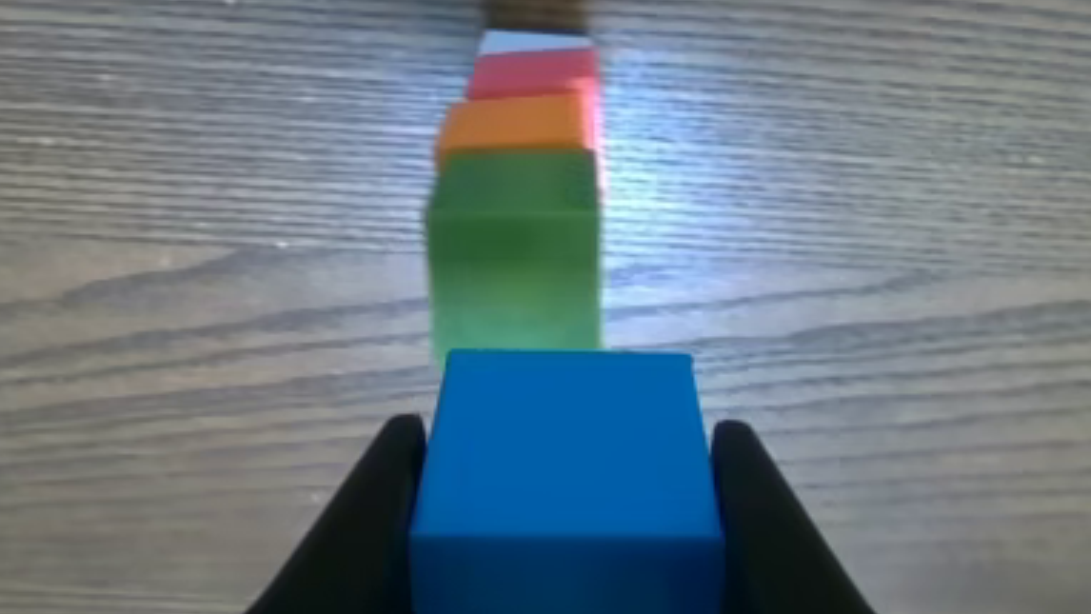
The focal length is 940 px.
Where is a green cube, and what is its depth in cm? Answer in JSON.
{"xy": [512, 247], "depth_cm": 14.2}
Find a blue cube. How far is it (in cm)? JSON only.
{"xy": [566, 504], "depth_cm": 8.0}
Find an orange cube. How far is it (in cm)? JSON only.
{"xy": [518, 129], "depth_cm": 16.2}
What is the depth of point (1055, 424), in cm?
26.7
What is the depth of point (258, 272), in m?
0.252
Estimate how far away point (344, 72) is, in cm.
23.2
